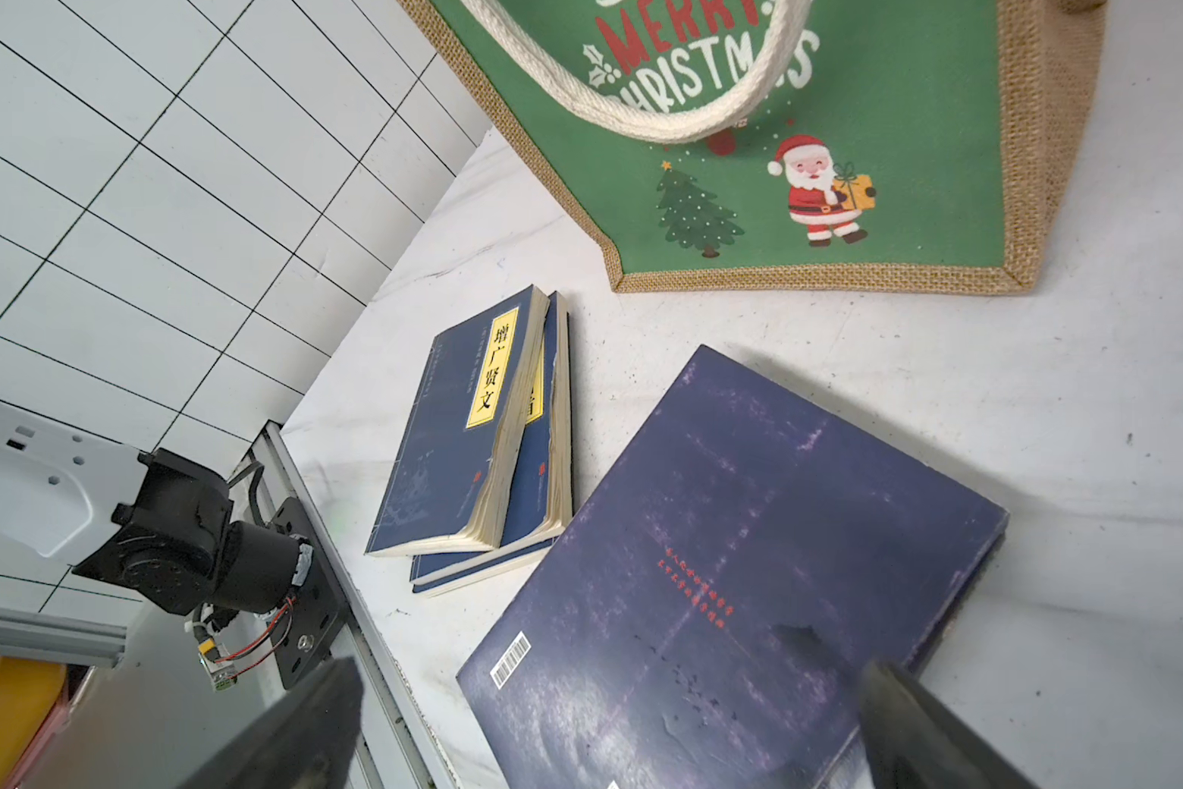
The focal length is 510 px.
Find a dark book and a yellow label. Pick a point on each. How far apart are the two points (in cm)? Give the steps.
Dark book: pixel (444, 505), depth ~ 32.7 cm
Yellow label: pixel (504, 325), depth ~ 39.2 cm
Difference across the image ~ 11.9 cm
Depth difference = 39.2 - 32.7 = 6.5 cm
Distance = sqrt(difference across the image**2 + depth difference**2) = sqrt(11.9**2 + 6.5**2) = 13.6 cm
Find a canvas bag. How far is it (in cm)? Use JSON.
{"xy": [924, 69], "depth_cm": 18.0}
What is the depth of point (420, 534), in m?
0.33
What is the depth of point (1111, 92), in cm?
24.8
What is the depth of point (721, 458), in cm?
23.9
